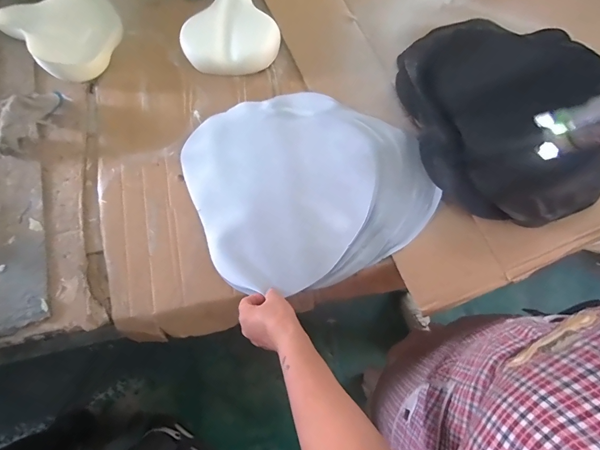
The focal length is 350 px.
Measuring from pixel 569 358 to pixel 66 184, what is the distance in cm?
76.0

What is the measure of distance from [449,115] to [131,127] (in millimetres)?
582

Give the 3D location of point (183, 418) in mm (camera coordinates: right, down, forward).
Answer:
(-392, 646, 1190)

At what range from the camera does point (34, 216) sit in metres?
0.628

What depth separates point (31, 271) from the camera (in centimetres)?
60.6

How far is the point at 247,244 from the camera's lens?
1.929 feet

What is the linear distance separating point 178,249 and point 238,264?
12.1cm

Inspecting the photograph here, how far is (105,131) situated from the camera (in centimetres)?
68.0

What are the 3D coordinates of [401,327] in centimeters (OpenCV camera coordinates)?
(35.2, 35.6, 124.6)

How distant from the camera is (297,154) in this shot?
61.9cm

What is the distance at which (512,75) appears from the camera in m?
0.582

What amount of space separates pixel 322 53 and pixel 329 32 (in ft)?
0.168

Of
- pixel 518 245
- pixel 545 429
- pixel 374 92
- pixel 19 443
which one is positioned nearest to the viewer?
pixel 545 429

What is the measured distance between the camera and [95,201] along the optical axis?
2.108ft

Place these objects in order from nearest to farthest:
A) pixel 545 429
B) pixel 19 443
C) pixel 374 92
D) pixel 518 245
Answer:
pixel 545 429 → pixel 518 245 → pixel 374 92 → pixel 19 443

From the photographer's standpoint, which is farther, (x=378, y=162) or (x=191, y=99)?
(x=191, y=99)

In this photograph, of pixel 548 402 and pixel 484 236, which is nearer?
pixel 548 402

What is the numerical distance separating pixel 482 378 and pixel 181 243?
1.597 feet

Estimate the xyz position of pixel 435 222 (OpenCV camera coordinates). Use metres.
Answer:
(0.230, -0.004, 0.605)

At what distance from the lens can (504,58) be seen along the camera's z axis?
0.592 meters

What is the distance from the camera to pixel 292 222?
0.600 m

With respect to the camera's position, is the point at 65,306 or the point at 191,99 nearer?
the point at 65,306

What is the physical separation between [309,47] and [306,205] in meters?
0.344
